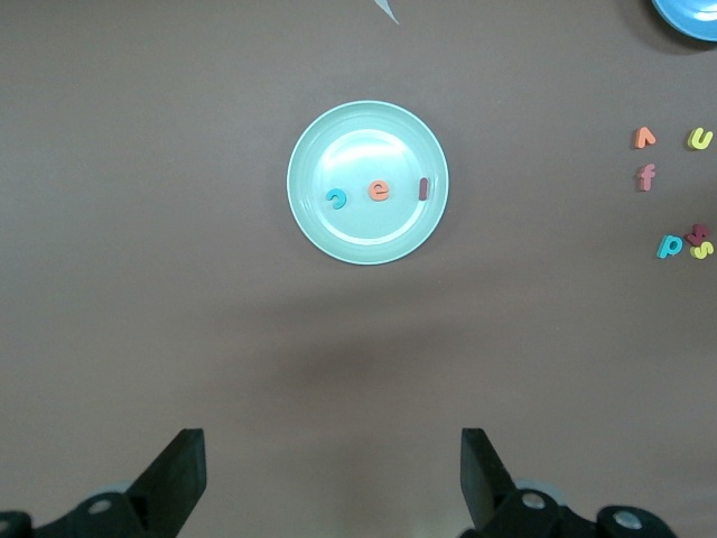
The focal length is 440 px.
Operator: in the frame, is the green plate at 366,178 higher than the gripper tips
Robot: Yes.
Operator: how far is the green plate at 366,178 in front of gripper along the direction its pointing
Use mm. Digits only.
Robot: 397
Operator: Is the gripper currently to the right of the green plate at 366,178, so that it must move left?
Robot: No.
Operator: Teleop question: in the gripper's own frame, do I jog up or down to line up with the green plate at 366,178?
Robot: up
